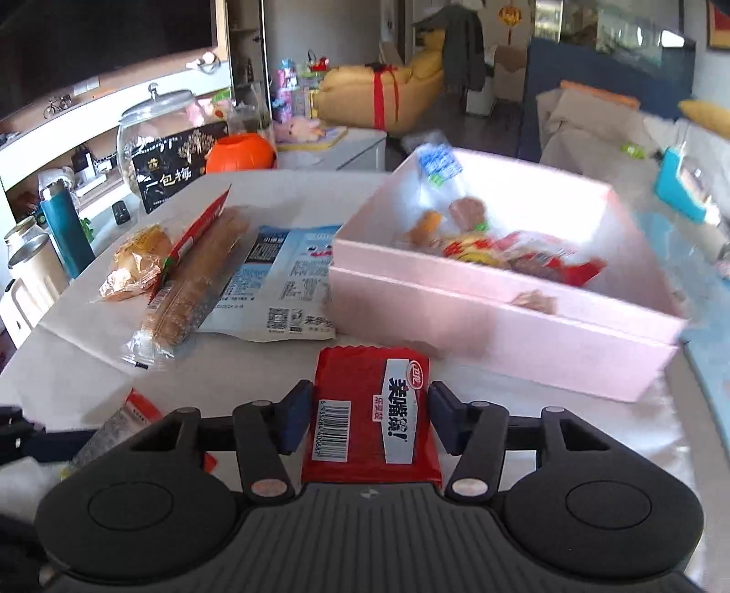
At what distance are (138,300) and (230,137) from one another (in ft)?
1.728

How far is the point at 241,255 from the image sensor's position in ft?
0.876

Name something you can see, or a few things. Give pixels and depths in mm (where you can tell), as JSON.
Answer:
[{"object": "can", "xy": [64, 228]}, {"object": "glass jar", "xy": [160, 132]}, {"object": "barcode", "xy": [332, 431], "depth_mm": 110}, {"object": "pink box", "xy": [502, 338], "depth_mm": 166}]

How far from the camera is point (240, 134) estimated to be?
622 millimetres

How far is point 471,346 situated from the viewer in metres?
0.177

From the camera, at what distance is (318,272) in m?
0.236

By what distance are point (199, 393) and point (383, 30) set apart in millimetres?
5733

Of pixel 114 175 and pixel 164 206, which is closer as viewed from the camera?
pixel 164 206

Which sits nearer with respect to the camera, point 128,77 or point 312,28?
point 128,77

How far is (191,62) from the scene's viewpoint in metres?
1.565

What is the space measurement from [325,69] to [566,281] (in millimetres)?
3986

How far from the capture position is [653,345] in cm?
13.1

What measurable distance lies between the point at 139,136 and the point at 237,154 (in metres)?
0.340

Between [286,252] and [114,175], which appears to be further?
[114,175]

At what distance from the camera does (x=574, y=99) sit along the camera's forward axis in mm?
1120

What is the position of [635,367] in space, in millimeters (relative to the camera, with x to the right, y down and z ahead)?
(147, 33, 144)

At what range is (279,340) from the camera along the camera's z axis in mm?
207

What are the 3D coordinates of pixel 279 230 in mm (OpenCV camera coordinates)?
(-80, -69, 290)
